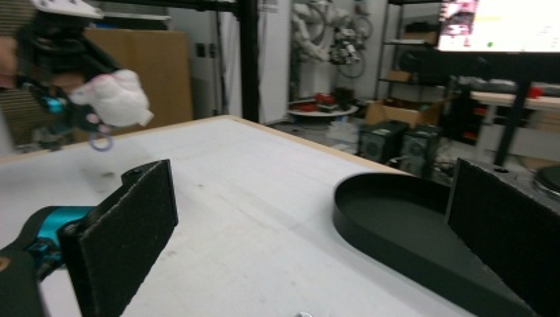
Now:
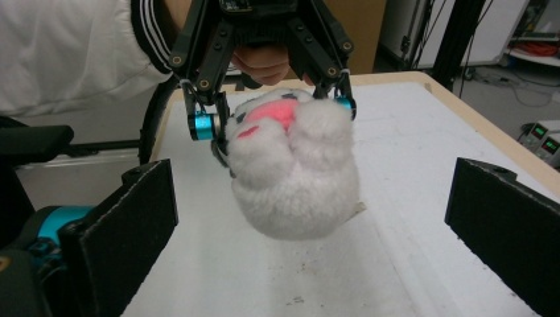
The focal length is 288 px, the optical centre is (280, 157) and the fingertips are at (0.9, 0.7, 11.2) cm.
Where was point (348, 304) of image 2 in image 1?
[213, 239]
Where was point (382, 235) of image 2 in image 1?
[226, 198]
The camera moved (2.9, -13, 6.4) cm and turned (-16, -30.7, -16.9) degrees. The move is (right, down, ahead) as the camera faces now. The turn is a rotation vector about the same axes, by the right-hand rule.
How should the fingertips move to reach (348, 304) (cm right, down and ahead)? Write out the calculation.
In image 1: (213, 239)
Lens distortion: small
Without the rotation = (213, 239) rotated by (16, 30.7, 16.9) degrees = (361, 157)
Shift in y = 157 - 304 = -147 px
Pixels from centre = 157 - 157 = 0 px
Depth = (focal length * move down - pixels from centre * move ahead) / shift = (288 * (-13) - 0 * 6.4) / (-147) = (-3744 - 0) / (-147) = -3744 / (-147) = 25.5 cm
Right of the camera = (x - centre x) * depth / focal length = (348 - 280) * 25.5 / 288 = 6.0 cm
Down from the camera = (y - centre y) * depth / focal length = (304 - 157) * 25.5 / 288 = 13.0 cm
Offset = (right, down, depth) - fingertips = (6.0, 13.0, 25.5) - (0.9, 0.7, 11.2) = (5.1, 12.3, 14.3) cm
Would the fingertips close on that exact spot? no
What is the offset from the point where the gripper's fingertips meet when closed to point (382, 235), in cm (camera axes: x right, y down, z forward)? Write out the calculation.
In image 1: (226, 198)
Lens distortion: small
Without the rotation = (226, 198) rotated by (16, 30.7, 16.9) degrees = (386, 122)
Shift in y = 122 - 235 = -113 px
Pixels from centre = 122 - 157 = -35 px
Depth = (focal length * move down - pixels from centre * move ahead) / shift = (288 * (-13) - (-35) * 6.4) / (-113) = (-3744 - (-224)) / (-113) = -3520 / (-113) = 31.2 cm
Right of the camera = (x - centre x) * depth / focal length = (382 - 280) * 31.2 / 288 = 11.1 cm
Down from the camera = (y - centre y) * depth / focal length = (235 - 157) * 31.2 / 288 = 8.4 cm
Offset = (right, down, depth) - fingertips = (11.1, 8.4, 31.2) - (0.9, 0.7, 11.2) = (10.2, 7.7, 20.0) cm
Would the fingertips close on that exact spot? no
